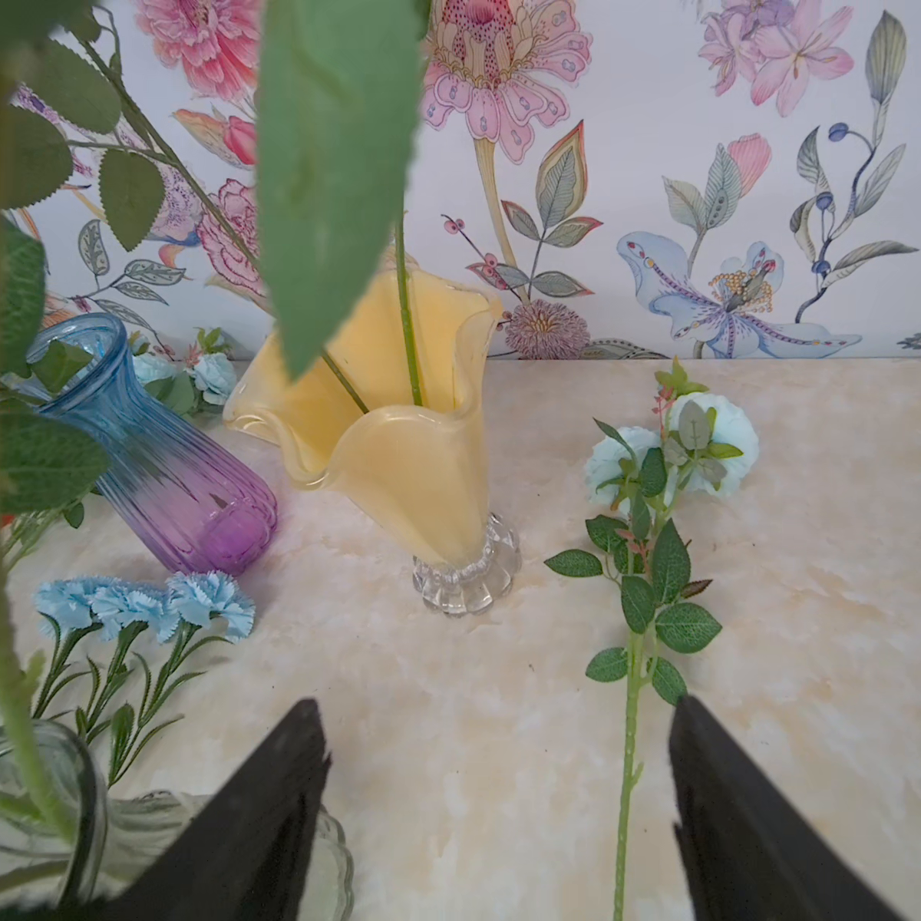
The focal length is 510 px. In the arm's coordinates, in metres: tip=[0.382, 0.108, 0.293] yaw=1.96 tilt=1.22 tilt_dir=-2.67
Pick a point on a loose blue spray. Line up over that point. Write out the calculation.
Loose blue spray: pixel (669, 454)
Going straight down, the gripper lands at: (597, 886)
Error right in the picture ≈ 0.090 m
Error up in the picture ≈ 0.242 m
Picture right, in the arm's axes = (cos(yaw), sin(yaw)) = (cos(1.96), sin(1.96)) = (-0.379, 0.925)
Picture up, in the arm's axes = (-sin(yaw), cos(yaw)) = (-0.925, -0.379)
Move = error right * picture right + error up * picture up = 0.090 * (-0.379, 0.925) + 0.242 * (-0.925, -0.379) = (-0.258, -0.008) m
New position = tip + move = (0.382, 0.108) + (-0.258, -0.008) = (0.124, 0.100) m
Distance to move = sqrt((-0.258)^2 + (-0.008)^2) = 0.258 m
Lined up before moving (within 0.02 m)? 0.258 >= 0.02, so no
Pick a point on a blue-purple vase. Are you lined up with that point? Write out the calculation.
Blue-purple vase: pixel (156, 479)
Going straight down, the gripper lands at: (597, 886)
Error right in the picture ≈ -0.304 m
Error up in the picture ≈ 0.223 m
Picture right, in the arm's axes = (cos(yaw), sin(yaw)) = (cos(1.96), sin(1.96)) = (-0.379, 0.925)
Picture up, in the arm's axes = (-sin(yaw), cos(yaw)) = (-0.925, -0.379)
Move = error right * picture right + error up * picture up = -0.304 * (-0.379, 0.925) + 0.223 * (-0.925, -0.379) = (-0.091, -0.366) m
New position = tip + move = (0.382, 0.108) + (-0.091, -0.366) = (0.291, -0.258) m
Distance to move = sqrt((-0.091)^2 + (-0.366)^2) = 0.377 m
Lined up (within 0.02 m)? 0.377 >= 0.02, so no
